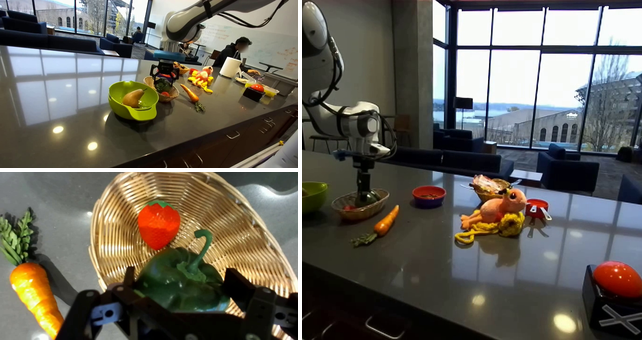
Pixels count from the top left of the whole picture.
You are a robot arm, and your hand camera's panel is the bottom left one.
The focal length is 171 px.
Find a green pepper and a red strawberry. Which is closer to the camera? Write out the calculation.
Green pepper: at (177, 286), depth ≈ 13.5 cm
Red strawberry: at (159, 224), depth ≈ 17.4 cm
Comparison: 13.5 < 17.4
Answer: green pepper
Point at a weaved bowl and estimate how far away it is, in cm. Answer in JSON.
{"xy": [111, 232], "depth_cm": 18.7}
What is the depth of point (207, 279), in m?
0.153
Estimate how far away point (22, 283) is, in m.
0.208
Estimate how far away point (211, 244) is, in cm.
20.0
